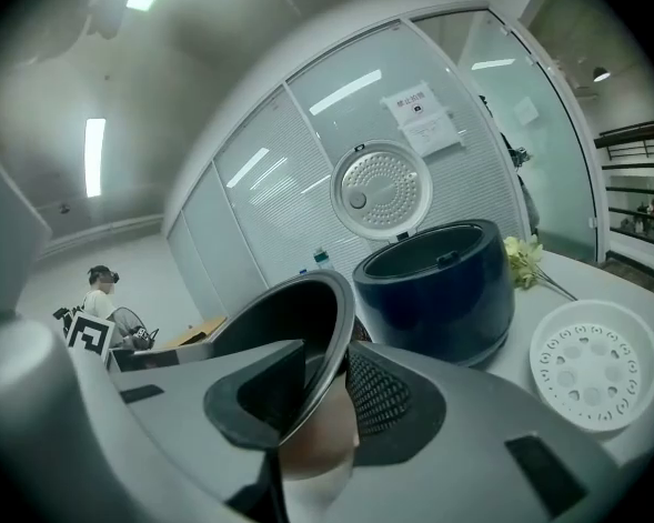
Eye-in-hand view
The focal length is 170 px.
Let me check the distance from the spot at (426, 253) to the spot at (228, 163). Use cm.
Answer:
188.5 cm.
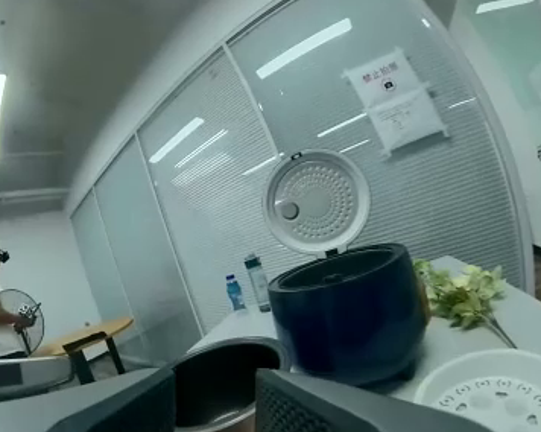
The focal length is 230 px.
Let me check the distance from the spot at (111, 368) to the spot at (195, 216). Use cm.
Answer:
243.1 cm.
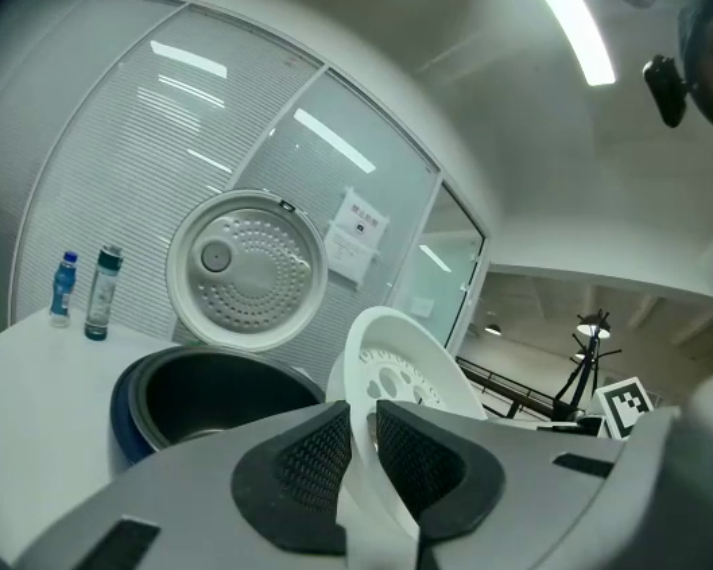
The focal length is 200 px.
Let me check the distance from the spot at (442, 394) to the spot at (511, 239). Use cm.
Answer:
237.6 cm.
